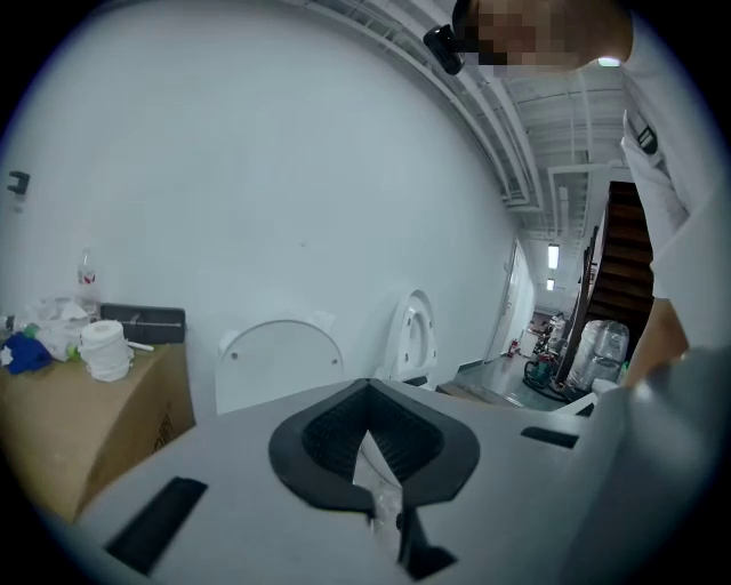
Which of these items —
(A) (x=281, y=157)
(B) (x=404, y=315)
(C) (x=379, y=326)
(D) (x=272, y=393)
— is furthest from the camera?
(C) (x=379, y=326)

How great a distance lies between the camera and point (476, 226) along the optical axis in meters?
1.45

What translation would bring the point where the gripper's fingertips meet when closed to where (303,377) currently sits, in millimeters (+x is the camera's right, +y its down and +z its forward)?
(-190, 192, 341)

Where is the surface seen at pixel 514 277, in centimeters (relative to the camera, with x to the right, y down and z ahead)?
(268.0, -28.3, 256.1)

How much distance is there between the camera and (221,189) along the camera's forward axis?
0.46 meters

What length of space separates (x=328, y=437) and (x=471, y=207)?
1.82m

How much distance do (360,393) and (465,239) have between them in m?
1.61

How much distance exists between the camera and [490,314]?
2.07 meters

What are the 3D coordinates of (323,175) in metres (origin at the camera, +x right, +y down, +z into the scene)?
(-0.185, -0.508, 0.651)

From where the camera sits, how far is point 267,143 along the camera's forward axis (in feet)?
1.64

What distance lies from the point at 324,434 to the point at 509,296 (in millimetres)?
3582

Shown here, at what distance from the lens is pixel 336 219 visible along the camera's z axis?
2.373 feet

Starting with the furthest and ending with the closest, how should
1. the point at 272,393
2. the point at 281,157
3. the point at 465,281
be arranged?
the point at 465,281
the point at 281,157
the point at 272,393

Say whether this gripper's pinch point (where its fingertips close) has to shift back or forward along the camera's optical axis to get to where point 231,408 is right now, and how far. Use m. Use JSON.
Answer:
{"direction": "forward", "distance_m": 0.226}

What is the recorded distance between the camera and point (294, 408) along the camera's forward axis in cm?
6.9

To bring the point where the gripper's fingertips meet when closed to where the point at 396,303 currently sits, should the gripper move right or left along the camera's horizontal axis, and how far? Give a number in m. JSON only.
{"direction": "right", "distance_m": 0.171}

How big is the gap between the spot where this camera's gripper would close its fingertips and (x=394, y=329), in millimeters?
792

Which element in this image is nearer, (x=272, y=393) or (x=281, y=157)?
(x=272, y=393)

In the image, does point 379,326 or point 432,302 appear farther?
point 432,302

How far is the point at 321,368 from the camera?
48.1cm

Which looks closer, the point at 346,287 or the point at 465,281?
the point at 346,287

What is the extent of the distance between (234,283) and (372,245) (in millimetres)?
637

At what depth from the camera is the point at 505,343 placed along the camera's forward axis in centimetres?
304.6

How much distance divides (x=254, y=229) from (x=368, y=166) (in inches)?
24.14

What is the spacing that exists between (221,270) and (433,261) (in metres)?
1.18

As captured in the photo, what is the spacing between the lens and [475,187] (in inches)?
53.55

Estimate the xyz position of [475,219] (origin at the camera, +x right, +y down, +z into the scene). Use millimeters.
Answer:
(1042, -696, 1418)
